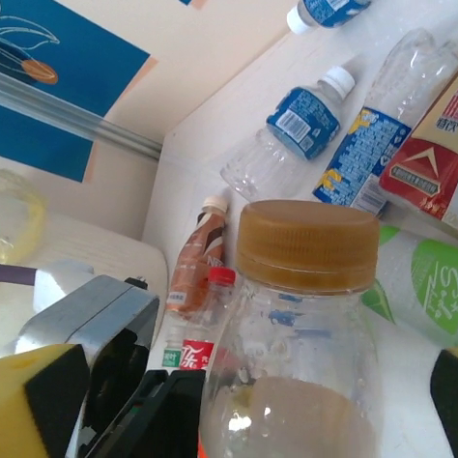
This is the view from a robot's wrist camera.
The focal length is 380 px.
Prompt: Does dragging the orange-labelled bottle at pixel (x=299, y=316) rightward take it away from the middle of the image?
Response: yes

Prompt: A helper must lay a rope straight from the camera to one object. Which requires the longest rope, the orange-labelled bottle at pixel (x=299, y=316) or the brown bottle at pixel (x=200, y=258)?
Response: the brown bottle

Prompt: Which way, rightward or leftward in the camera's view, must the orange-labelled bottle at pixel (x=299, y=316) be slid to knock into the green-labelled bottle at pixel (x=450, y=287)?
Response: rightward

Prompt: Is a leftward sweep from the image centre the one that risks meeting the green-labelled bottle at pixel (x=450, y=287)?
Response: no

